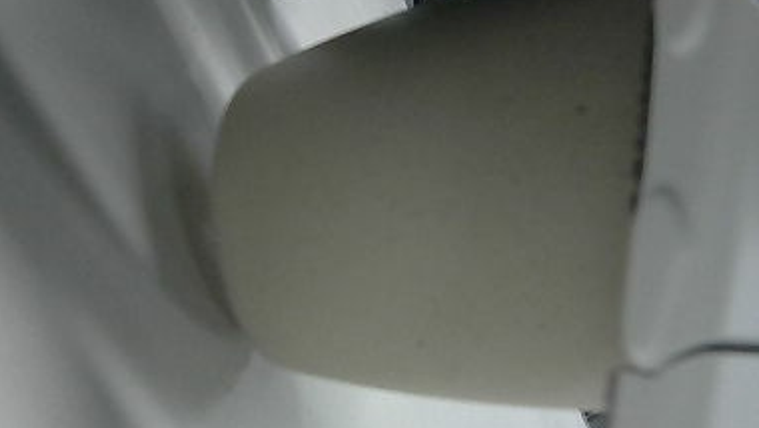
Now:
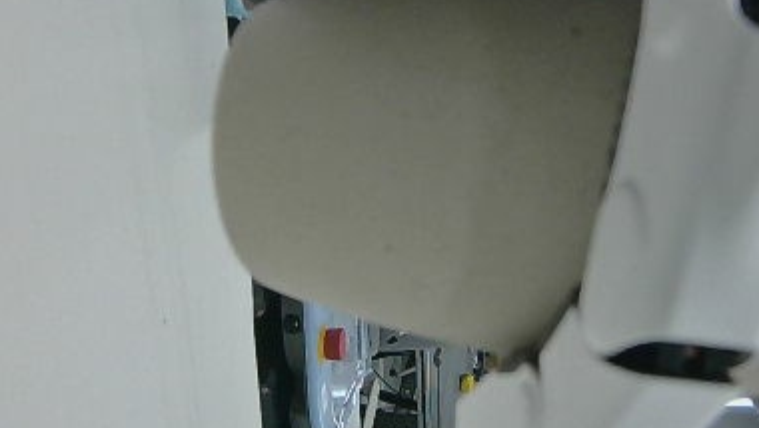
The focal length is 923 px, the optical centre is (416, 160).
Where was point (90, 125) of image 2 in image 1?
hidden
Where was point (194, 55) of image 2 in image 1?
hidden
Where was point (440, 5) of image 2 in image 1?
moved
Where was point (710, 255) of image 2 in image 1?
moved
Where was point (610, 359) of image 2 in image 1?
on the gripper
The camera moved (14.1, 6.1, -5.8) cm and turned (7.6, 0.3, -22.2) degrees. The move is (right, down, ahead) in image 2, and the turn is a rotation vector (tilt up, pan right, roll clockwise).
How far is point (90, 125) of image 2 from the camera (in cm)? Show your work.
Same point in image 1: hidden, so can't triangulate
Estimated depth ≈ 44.0 cm
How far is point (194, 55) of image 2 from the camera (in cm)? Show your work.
Same point in image 1: hidden, so can't triangulate
Estimated depth ≈ 56.7 cm
